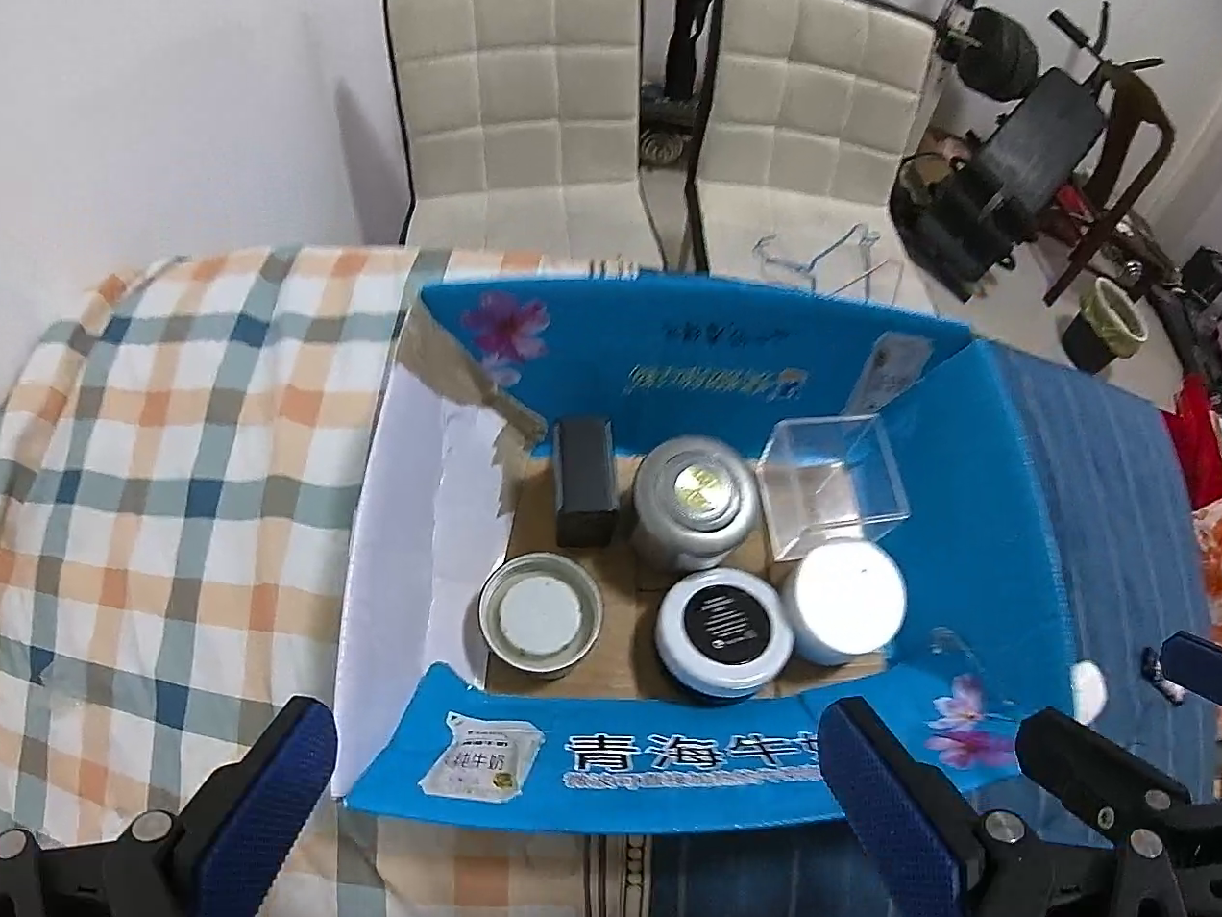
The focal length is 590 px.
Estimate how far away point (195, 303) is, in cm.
39.6
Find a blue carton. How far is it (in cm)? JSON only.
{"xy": [668, 358], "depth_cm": 30.9}
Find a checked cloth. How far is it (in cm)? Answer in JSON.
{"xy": [166, 479], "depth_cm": 33.8}
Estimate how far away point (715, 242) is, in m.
0.838
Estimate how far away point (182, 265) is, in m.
0.418
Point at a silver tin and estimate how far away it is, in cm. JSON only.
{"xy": [695, 492], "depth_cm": 29.5}
